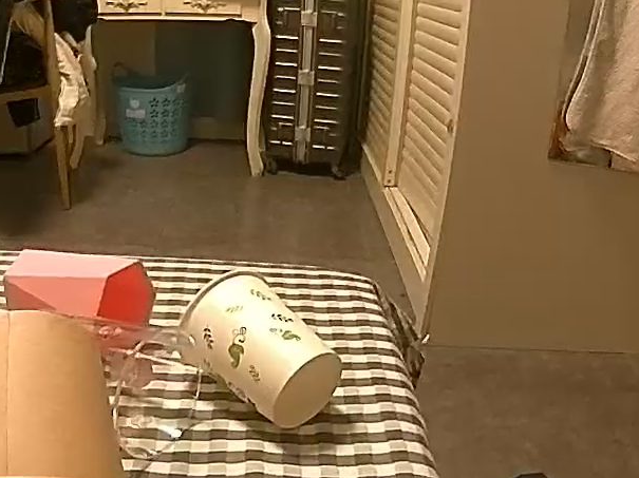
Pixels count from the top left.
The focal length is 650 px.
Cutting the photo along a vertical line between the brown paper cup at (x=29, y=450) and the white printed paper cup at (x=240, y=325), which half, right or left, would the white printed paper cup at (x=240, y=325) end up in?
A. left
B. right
B. right
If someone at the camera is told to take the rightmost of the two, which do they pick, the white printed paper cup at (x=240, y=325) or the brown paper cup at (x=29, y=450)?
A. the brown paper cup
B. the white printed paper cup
B. the white printed paper cup
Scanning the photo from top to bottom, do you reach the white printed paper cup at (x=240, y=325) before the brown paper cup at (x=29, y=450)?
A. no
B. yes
B. yes
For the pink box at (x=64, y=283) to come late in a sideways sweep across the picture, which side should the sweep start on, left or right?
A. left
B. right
B. right
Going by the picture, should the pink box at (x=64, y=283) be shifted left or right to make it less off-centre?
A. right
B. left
A. right
